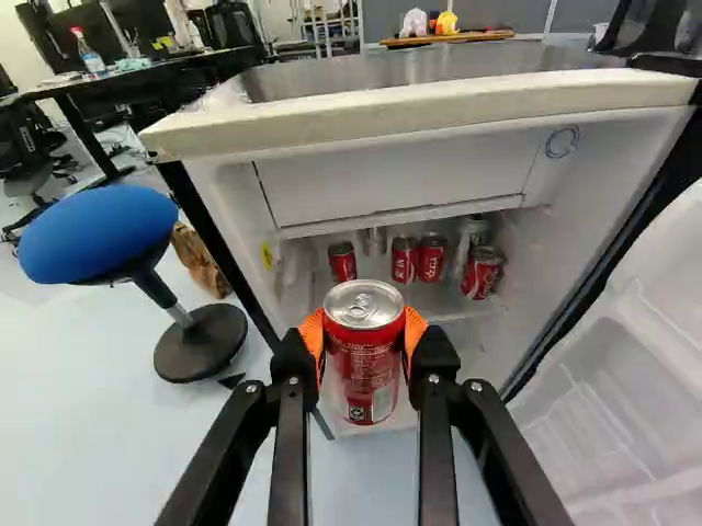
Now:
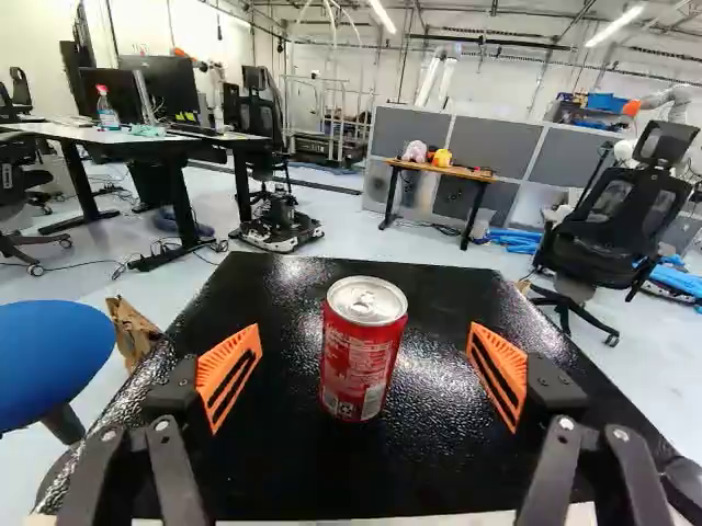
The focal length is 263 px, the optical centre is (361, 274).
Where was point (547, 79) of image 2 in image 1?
out of view
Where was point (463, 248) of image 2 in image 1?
hidden
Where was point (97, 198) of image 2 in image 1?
[111, 159]
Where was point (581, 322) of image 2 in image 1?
hidden
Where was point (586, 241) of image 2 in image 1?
hidden
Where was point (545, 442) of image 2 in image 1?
on the gripper
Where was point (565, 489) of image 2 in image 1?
on the gripper
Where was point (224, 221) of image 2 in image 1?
hidden
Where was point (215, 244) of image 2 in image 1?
hidden
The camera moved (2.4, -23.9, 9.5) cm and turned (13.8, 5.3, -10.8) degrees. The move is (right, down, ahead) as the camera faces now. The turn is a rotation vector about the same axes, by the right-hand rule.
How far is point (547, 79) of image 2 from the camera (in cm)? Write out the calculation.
Match in image 1: out of view, so can't triangulate
Depth ≈ 579.4 cm
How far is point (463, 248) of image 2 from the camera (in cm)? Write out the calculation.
Match in image 1: hidden, so can't triangulate
Depth ≈ 264.4 cm
